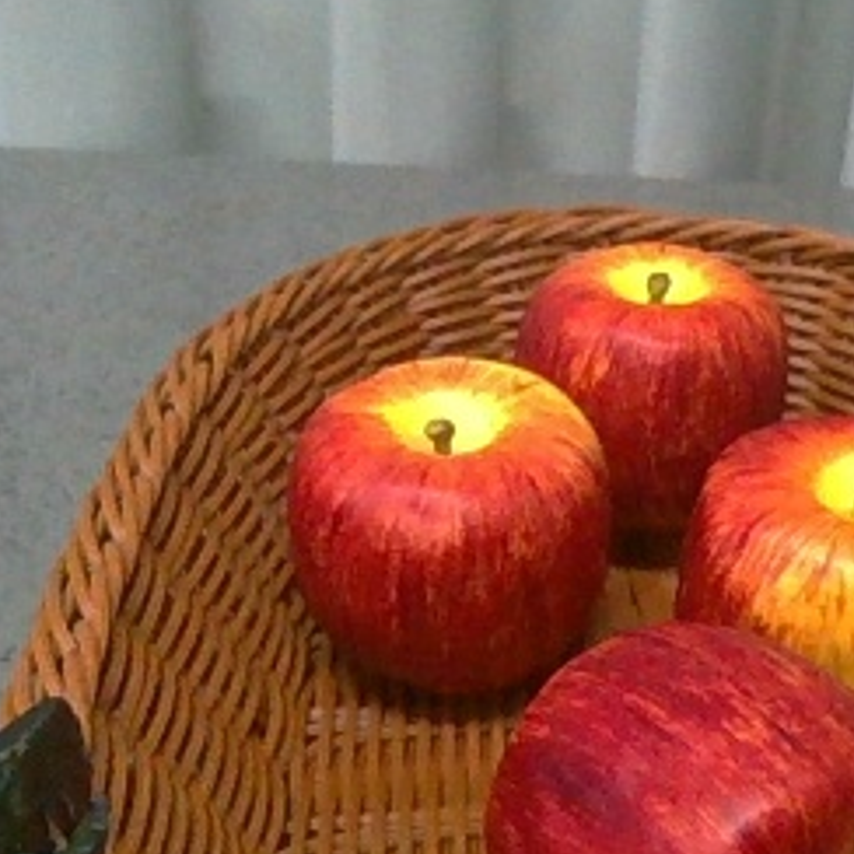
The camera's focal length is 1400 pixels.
(1) Looking at the picture, what's the actual width of the apple near 449,484? Answer in centimetres. Number only.
Solution: 6.7
(2) Report the depth value at the apple near 449,484. Answer in centimetres. Number only.
Solution: 27.9
